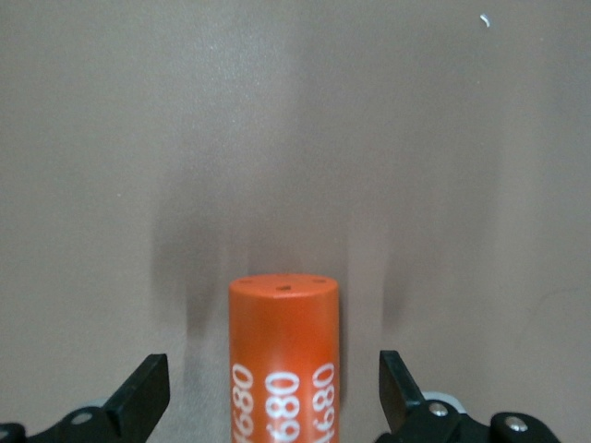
(1) How far is the orange cylinder at pixel (284, 360) from me, looking through this camera?
(a) 5 inches
(b) 10 inches
Solution: a
(2) Give me the depth of the spot at (53, 23).
(a) 11 inches
(b) 6 inches
Solution: b
(3) What's the depth to the spot at (520, 154)?
(a) 10 inches
(b) 7 inches
(c) 15 inches
(d) 5 inches
Solution: b
(4) is the spot at (79, 95) closer than 11 inches to the camera
(a) No
(b) Yes
Solution: b
(5) Need depth of the spot at (18, 234) from the camera.
(a) 6 inches
(b) 14 inches
Solution: a
(6) How far apart are the orange cylinder at pixel (284, 360) and the spot at (47, 78) in real space, point to point?
(a) 6 inches
(b) 13 inches
Solution: a
